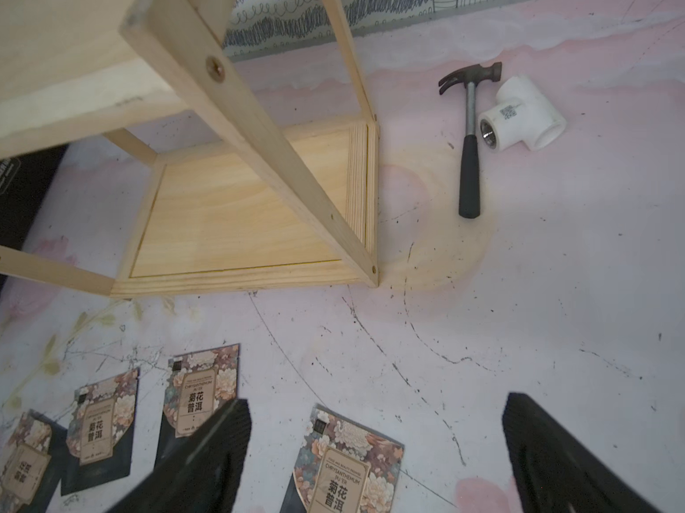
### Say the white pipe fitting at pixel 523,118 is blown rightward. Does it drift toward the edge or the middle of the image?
the edge

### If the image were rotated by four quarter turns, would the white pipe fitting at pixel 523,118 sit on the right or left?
right

